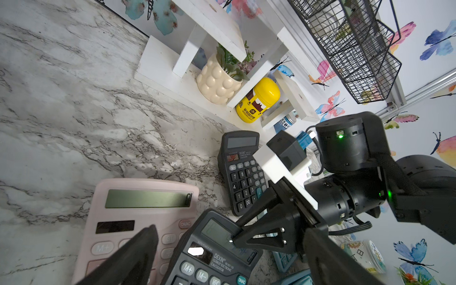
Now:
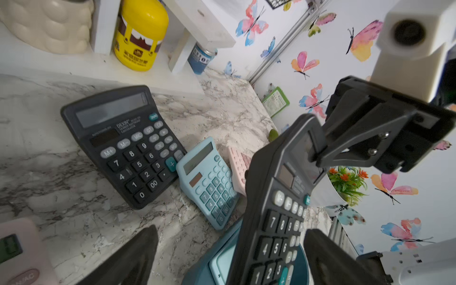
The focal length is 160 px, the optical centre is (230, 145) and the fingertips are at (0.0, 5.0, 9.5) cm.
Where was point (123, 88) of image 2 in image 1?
[249, 131]
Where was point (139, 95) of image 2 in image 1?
[254, 138]
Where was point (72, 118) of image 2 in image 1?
[226, 140]
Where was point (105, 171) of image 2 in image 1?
[228, 179]
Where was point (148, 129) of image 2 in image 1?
[252, 161]
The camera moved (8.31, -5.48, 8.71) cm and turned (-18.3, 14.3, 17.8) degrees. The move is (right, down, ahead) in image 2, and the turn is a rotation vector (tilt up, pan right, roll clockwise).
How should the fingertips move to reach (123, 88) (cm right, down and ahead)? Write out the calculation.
In image 1: (249, 131)
Lens distortion: small
Without the rotation = (249, 131) rotated by (18.3, -14.3, -17.8) degrees = (195, 77)
Shift in x = 195 - 123 = 72 px
Pixels from centre = 195 - 230 = -35 px
Depth = (focal length * move right - pixels from centre * move ahead) / shift = (160 * 8.31 - (-35) * 8.71) / 72 = (1329.6 - (-304.85)) / 72 = 1634.45 / 72 = 22.7 cm
Right of the camera ≈ -15.1 cm
Down from the camera ≈ -7.6 cm
Offset = (right, down, depth) - fingertips = (-15.1, -7.6, 22.7) - (0.0, 5.0, 9.5) = (-15.1, -12.6, 13.2) cm
Between the fingers? no
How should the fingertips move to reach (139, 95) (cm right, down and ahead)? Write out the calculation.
In image 1: (254, 138)
Lens distortion: small
Without the rotation = (254, 138) rotated by (18.3, -14.3, -17.8) degrees = (203, 84)
Shift in x = 203 - 139 = 64 px
Pixels from centre = 203 - 230 = -27 px
Depth = (focal length * move right - pixels from centre * move ahead) / shift = (160 * 8.31 - (-27) * 8.71) / 64 = (1329.6 - (-235.17)) / 64 = 1564.77 / 64 = 24.4 cm
Right of the camera ≈ -13.9 cm
Down from the camera ≈ -7.1 cm
Offset = (right, down, depth) - fingertips = (-13.9, -7.1, 24.4) - (0.0, 5.0, 9.5) = (-13.9, -12.1, 14.9) cm
Between the fingers? no
